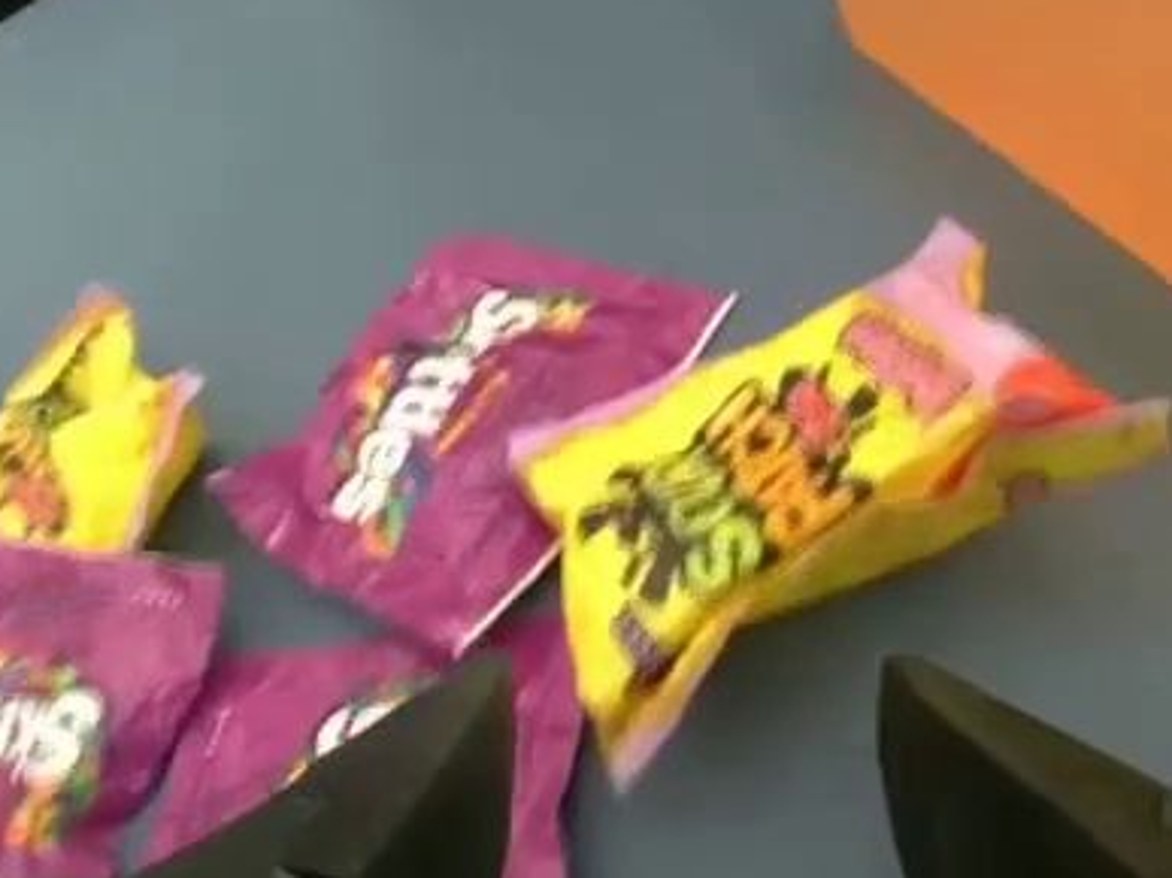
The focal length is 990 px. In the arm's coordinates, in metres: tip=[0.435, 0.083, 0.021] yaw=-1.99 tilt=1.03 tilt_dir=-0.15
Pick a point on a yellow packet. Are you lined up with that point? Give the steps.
Yellow packet: at (788, 485)
Going straight down, the gripper lands at: (773, 762)
Offset right in the image ≈ 0.011 m
Offset up in the image ≈ 0.025 m
Image right, in the arm's axes = (cos(yaw), sin(yaw)) = (cos(-1.99), sin(-1.99)) = (-0.407, -0.913)
Image up, in the arm's axes = (-sin(yaw), cos(yaw)) = (0.913, -0.407)
Move = offset right * image right + offset up * image up = 0.011 * (-0.407, -0.913) + 0.025 * (0.913, -0.407) = (0.018, -0.020) m
Goal = tip + move = (0.435, 0.083) + (0.018, -0.020) = (0.453, 0.063) m
Distance to move = sqrt(0.018^2 + (-0.020)^2) = 0.027 m
Lined up (within 0.02 m)? 0.027 >= 0.02, so no
